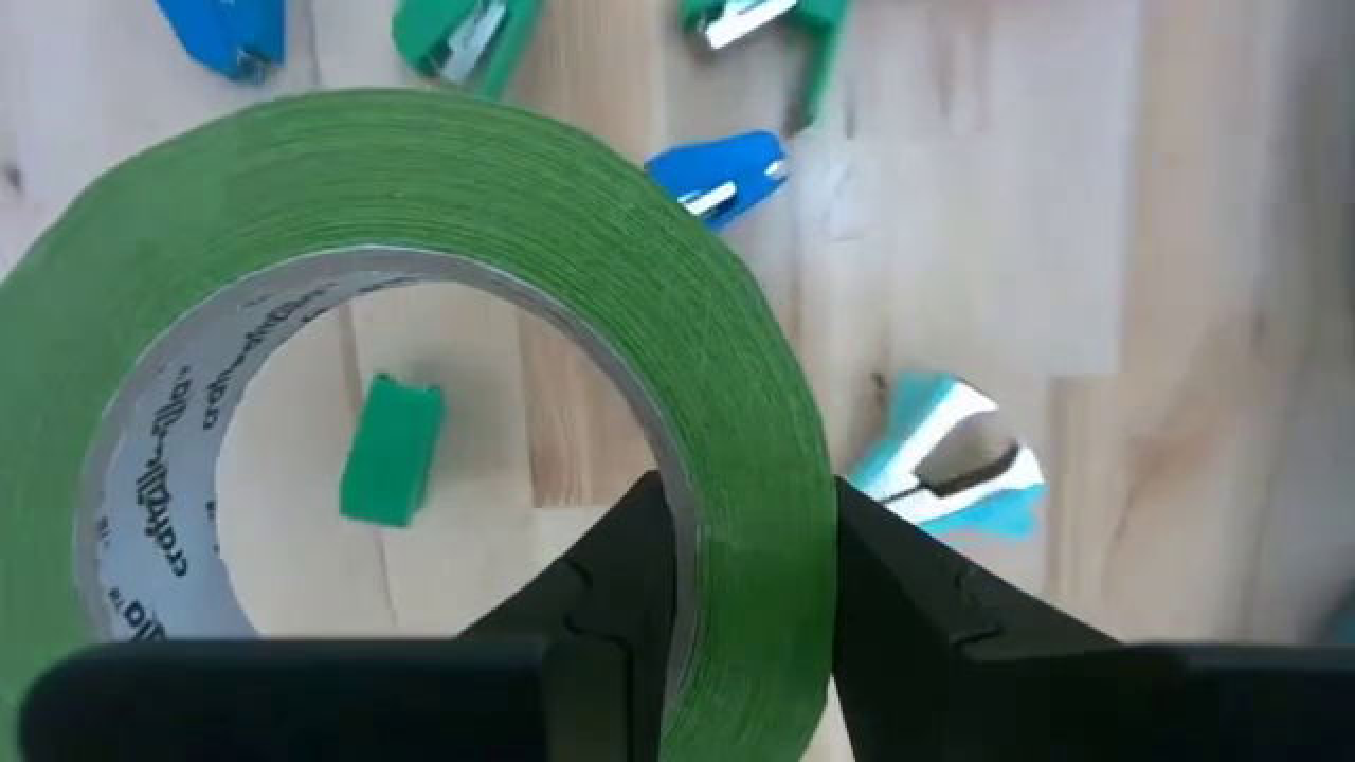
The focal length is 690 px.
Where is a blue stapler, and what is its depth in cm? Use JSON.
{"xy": [723, 172], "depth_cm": 16.9}
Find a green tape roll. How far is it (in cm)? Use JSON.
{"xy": [346, 193], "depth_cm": 9.0}
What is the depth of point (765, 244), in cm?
18.9
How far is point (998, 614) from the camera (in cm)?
6.2
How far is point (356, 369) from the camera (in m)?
0.186
